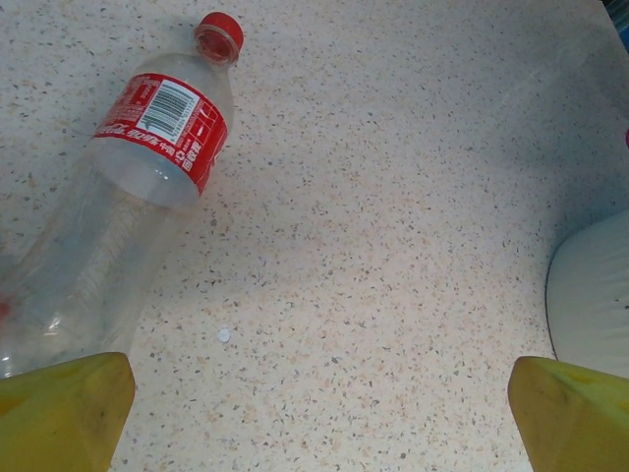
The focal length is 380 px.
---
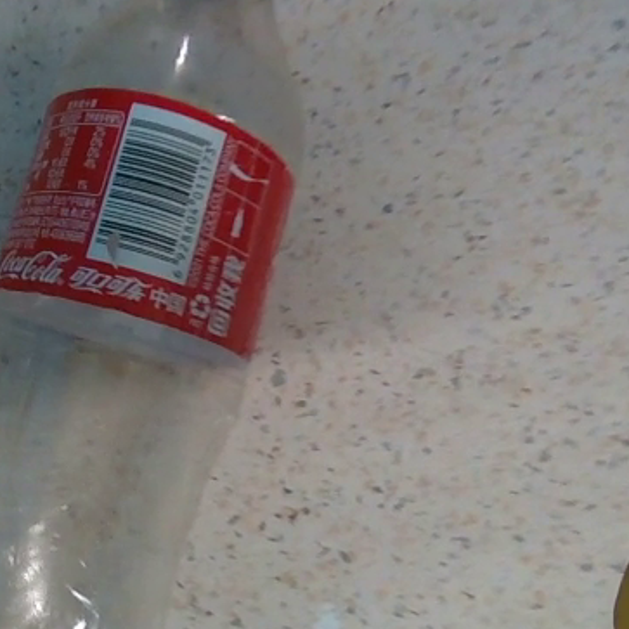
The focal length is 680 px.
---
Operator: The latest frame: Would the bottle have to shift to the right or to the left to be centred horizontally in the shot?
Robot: right
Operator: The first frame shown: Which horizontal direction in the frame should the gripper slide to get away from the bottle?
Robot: right
